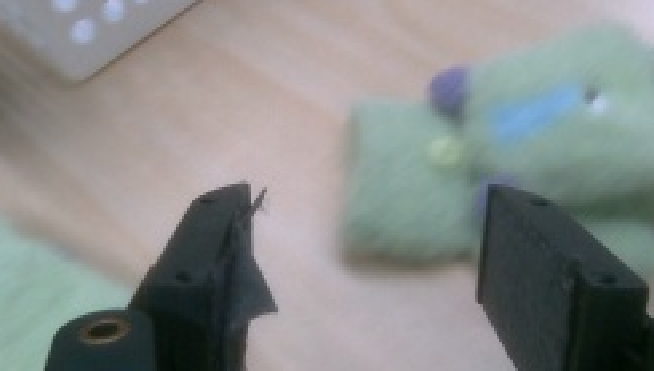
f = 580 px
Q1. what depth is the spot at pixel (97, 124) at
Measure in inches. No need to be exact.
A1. around 9 in

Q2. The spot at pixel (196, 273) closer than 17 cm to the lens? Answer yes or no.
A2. yes

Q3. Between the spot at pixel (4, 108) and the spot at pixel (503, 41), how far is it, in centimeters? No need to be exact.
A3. around 21 cm

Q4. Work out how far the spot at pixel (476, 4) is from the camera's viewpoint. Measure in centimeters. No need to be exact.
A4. around 24 cm

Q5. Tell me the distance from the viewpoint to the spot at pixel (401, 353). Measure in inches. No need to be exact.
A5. around 6 in

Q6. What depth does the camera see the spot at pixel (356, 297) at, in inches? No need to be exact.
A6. around 7 in

